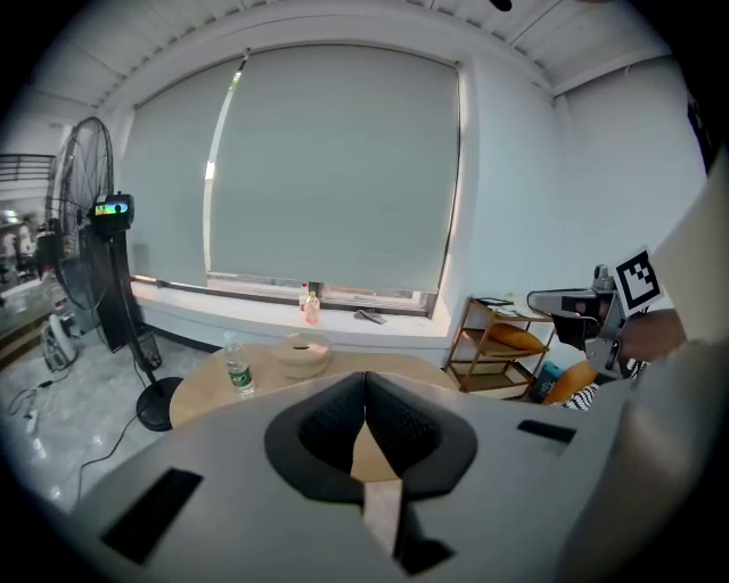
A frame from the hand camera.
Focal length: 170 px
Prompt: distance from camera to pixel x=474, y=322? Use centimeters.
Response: 115.9

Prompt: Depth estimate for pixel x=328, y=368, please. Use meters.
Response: 0.682

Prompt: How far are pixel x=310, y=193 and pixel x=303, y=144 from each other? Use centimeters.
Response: 37.1

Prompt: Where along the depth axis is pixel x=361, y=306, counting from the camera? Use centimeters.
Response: 143.9

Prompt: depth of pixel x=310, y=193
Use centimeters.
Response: 105.5

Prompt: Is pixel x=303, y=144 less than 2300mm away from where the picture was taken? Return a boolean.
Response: true

